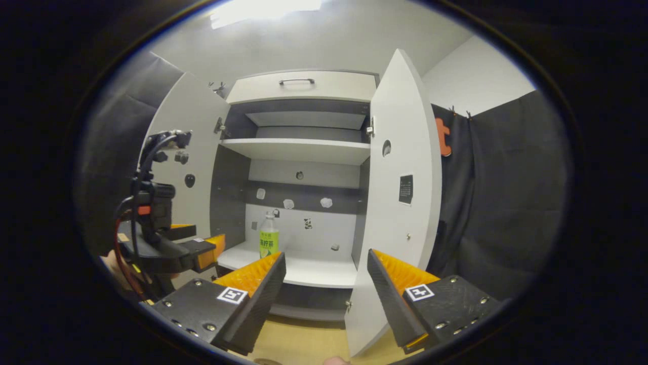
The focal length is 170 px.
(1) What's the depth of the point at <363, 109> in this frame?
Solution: Maybe 47.7 centimetres.
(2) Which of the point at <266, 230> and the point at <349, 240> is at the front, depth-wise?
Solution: the point at <266, 230>
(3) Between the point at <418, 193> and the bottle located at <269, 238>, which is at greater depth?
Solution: The bottle located at <269, 238> is farther.
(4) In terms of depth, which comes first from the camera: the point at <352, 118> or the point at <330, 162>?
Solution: The point at <352, 118> is nearer.
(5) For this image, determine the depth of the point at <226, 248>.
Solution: Roughly 53.4 centimetres from the viewpoint.
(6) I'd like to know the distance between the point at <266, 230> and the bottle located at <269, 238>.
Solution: 2.9 centimetres or so.
